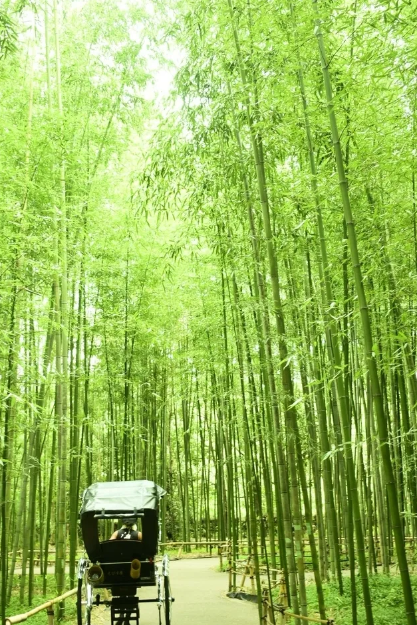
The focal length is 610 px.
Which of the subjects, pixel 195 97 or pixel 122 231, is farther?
pixel 122 231

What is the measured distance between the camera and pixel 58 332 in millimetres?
7152

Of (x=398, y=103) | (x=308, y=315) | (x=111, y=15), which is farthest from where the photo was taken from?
(x=111, y=15)

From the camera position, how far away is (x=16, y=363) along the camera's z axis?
5243 mm

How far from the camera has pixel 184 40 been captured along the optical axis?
5.37m

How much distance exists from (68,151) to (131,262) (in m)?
3.04

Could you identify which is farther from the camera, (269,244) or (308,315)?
(308,315)

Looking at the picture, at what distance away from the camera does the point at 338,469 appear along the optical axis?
8.21 meters

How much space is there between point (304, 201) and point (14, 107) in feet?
12.1

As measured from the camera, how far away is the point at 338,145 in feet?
10.0

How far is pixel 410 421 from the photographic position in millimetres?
6953

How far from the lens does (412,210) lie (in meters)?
4.59

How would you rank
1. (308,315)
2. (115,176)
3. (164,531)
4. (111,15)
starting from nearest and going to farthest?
1. (308,315)
2. (111,15)
3. (115,176)
4. (164,531)

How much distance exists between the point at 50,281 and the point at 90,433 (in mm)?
4505

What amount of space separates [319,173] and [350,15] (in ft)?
4.40

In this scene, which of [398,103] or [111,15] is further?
[111,15]

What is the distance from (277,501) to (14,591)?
568 cm

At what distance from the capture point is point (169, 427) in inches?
603

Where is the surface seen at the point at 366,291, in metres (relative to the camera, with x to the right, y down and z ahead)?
(1.43, -0.19, 5.55)

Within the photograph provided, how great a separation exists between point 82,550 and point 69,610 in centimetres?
745

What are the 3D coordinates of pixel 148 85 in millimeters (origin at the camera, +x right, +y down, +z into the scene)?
(-788, -2977, 8116)

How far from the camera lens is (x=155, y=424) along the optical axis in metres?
12.9

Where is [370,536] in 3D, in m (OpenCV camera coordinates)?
(2.01, 2.77, 7.44)
